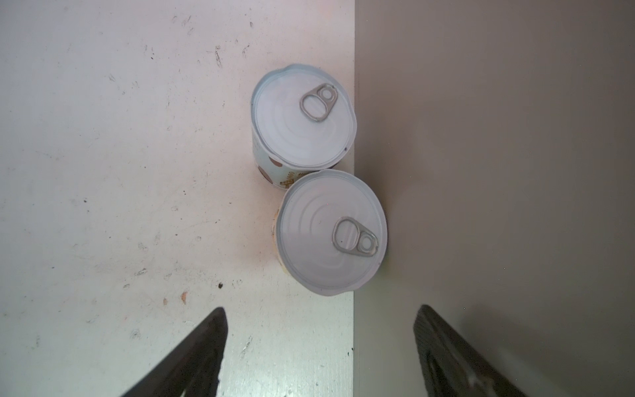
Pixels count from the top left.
Between the plain can at (331, 232) and the spot at pixel (237, 250), the one lying at greater depth is the spot at pixel (237, 250).
Checking the spotted can at (302, 125) against the spot at pixel (493, 204), the one with less depth is the spot at pixel (493, 204).
The actual distance between the plain can at (331, 232) and the spotted can at (302, 125) is close to 0.071 metres.
The spot at pixel (301, 57) and the spot at pixel (237, 250) sit about 0.192 metres from each other.
